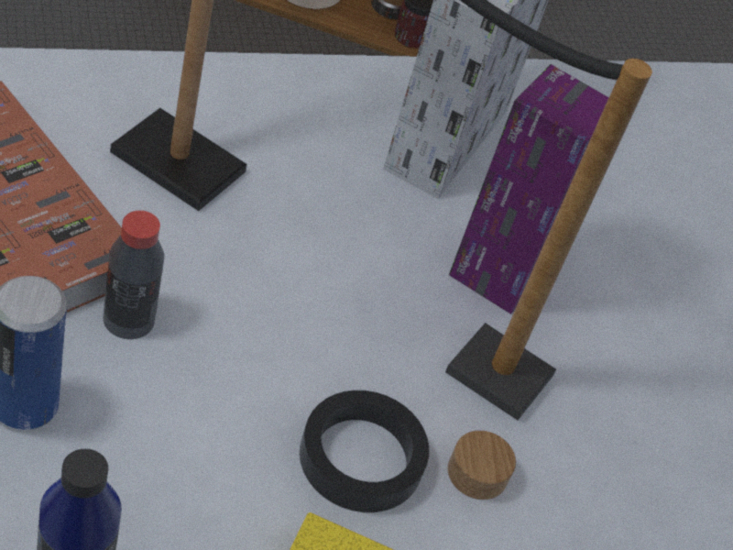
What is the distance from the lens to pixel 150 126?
54.07 inches

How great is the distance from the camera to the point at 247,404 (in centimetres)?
120.4

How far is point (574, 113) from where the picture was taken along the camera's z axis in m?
1.186

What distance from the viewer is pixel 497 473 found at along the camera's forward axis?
1178 mm

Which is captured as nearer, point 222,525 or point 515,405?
point 222,525

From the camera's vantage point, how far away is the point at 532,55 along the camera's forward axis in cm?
290.1

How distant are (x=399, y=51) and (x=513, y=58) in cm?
142.8

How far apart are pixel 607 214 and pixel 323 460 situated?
0.452 m

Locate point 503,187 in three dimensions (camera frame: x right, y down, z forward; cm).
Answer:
(11.8, -7.5, 124.4)

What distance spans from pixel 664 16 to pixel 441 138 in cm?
186.1

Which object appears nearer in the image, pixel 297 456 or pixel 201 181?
pixel 297 456

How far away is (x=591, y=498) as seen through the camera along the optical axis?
1214mm

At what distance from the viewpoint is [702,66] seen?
1637 mm

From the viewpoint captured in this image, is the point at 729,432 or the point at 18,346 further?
the point at 729,432

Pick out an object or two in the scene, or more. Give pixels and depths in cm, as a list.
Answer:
- box [526, 185]: 122.9 cm

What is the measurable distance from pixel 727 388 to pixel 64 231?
61.3 centimetres

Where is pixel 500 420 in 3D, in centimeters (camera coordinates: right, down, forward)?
(11.6, 12.5, 124.8)

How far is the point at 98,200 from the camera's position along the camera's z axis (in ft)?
4.178
